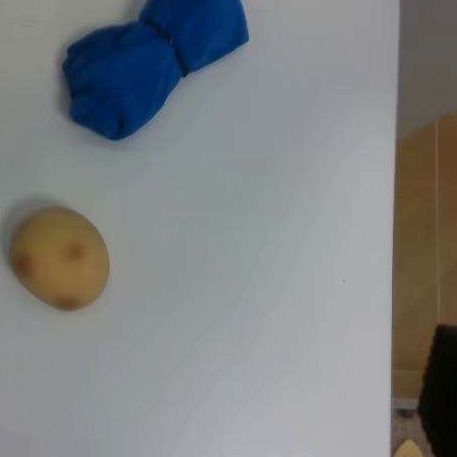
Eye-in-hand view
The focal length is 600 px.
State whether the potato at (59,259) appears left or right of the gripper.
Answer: left
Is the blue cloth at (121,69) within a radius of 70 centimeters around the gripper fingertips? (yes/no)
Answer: Yes
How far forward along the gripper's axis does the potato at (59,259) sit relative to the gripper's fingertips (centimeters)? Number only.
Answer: 26.3
